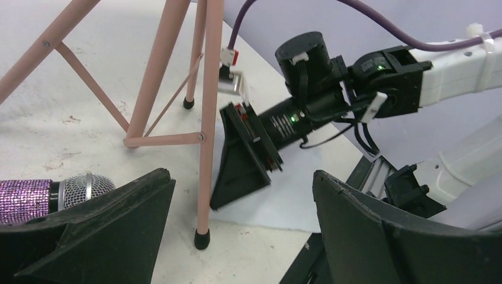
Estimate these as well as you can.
Question: Compared with the spot now at the image centre, does the microphone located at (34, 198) slip out of the picture earlier or later when the camera turns right?
Answer: Earlier

Question: Is the microphone inside a full-height crop that spans from the image's right edge to the gripper?
Answer: No

